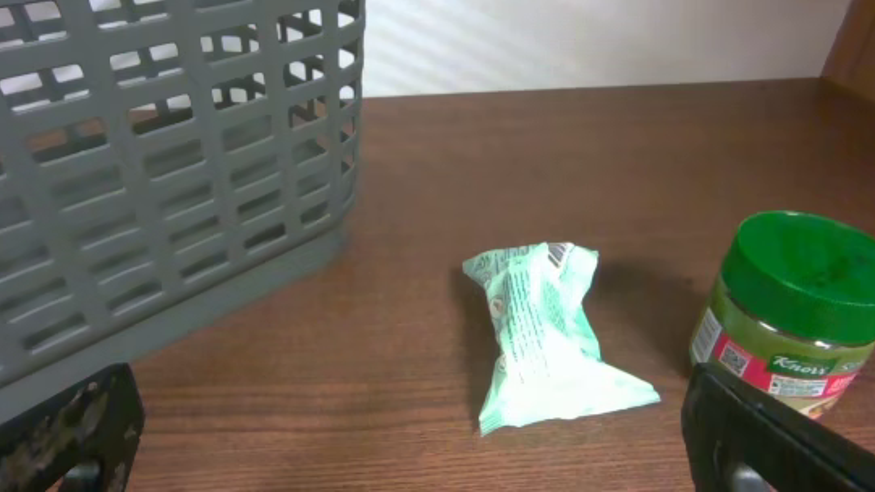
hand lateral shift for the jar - right: 0.163 m
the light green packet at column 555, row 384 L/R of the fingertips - right
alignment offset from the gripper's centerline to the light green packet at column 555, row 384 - right: 0.065 m, down: 0.109 m
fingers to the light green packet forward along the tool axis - 0.116 m
